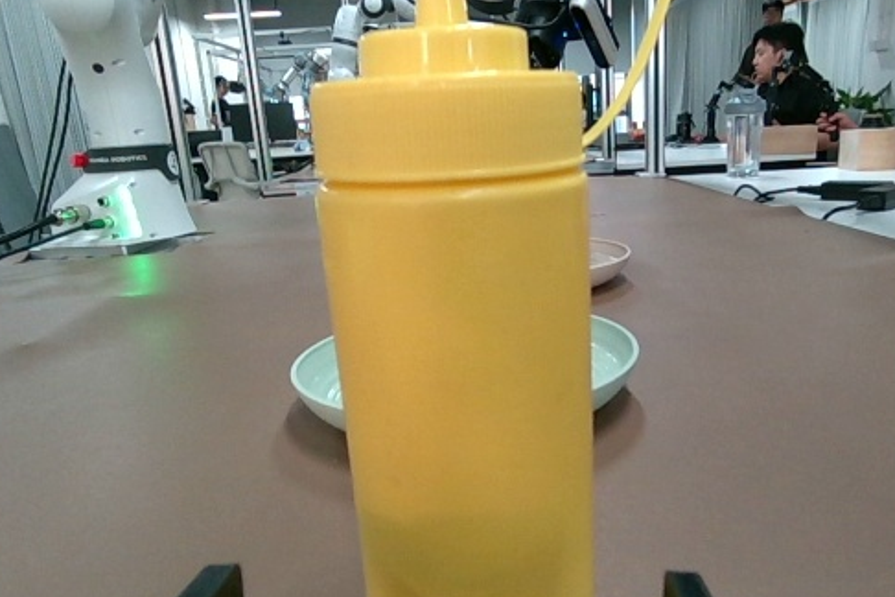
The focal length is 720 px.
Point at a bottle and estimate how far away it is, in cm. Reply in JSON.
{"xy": [452, 223], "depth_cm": 14.2}
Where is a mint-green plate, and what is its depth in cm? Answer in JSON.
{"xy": [616, 347], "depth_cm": 43.0}
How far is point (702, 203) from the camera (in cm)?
118.2
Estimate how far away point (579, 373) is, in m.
0.174
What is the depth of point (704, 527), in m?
0.272
